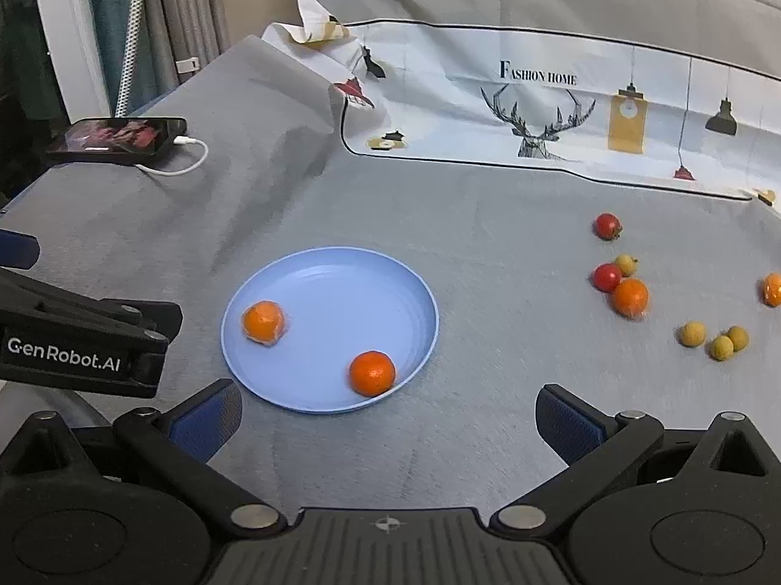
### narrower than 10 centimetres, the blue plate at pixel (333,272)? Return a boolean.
False

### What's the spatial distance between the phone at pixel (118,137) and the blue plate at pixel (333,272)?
About 26.9 centimetres.

